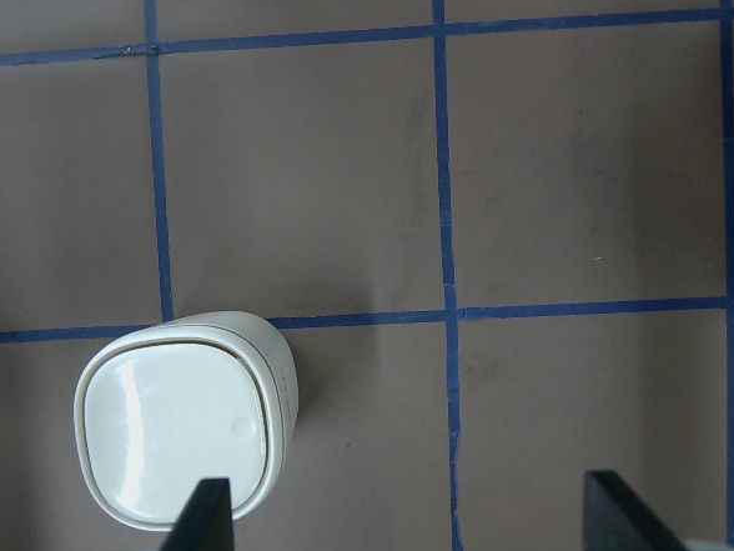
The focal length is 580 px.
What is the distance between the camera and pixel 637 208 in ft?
1.581

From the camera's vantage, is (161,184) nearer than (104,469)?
No

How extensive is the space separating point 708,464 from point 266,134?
471mm

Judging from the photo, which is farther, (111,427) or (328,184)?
(328,184)

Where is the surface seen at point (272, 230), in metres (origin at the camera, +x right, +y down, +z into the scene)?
(-0.080, -0.038, 0.491)

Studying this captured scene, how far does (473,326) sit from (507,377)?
53mm

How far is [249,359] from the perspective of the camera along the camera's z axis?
0.365 metres

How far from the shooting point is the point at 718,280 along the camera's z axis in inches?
19.06

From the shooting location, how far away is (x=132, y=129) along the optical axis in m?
0.487

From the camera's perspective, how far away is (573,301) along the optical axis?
0.489 metres

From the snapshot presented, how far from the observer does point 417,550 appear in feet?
1.666

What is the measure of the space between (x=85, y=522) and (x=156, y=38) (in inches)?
16.88

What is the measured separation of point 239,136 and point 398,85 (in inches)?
5.53

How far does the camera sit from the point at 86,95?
486 millimetres

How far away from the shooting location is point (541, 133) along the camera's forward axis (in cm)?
48.0

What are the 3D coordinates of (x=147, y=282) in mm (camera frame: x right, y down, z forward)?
(-188, 6, 496)

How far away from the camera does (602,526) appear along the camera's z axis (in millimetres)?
135

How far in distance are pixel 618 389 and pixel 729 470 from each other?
4.74 inches

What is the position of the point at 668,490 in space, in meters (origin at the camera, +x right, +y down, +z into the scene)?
(0.261, 0.186, 0.498)

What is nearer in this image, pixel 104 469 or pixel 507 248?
pixel 104 469

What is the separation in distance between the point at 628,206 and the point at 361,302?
0.780 ft
